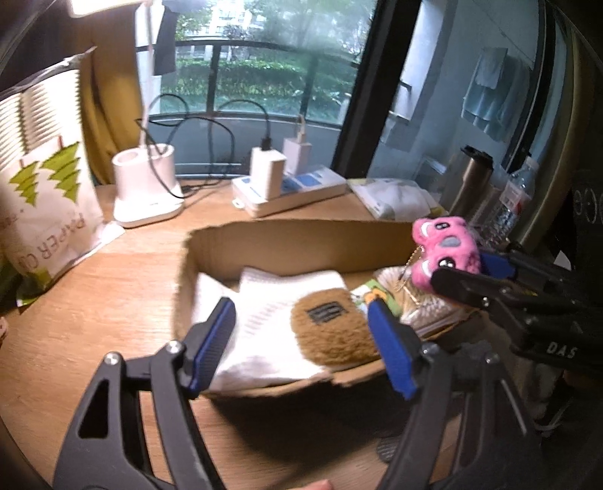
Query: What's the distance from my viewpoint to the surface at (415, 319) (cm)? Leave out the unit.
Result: 19.0
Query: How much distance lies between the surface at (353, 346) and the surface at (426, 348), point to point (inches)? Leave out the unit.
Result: 2.5
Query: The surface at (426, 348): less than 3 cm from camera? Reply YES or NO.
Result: NO.
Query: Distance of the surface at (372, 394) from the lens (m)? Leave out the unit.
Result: 0.160
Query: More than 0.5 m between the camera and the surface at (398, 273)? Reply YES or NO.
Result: NO.
